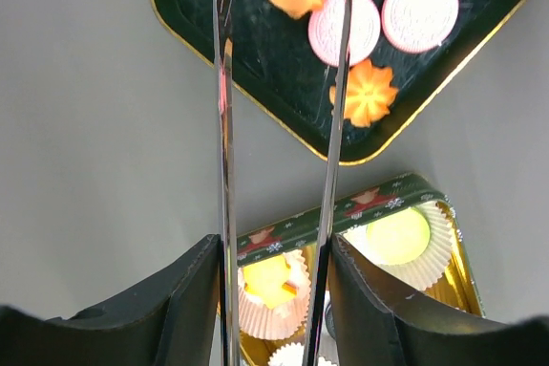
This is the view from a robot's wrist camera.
[request] If the photo were rotated 360 degrees, which side would the pink cookie at pixel (422, 3) end up on, left or right?
[reply] right
[request] If a level laser beam moves downward across the image from its top, which of the orange flower cookie at pixel (371, 95) or the pink cookie at pixel (422, 3) does it cross first?
[reply] the pink cookie
[request] Would shoving the orange flower cookie at pixel (371, 95) rightward bring it closer to the middle of the picture?
[reply] no
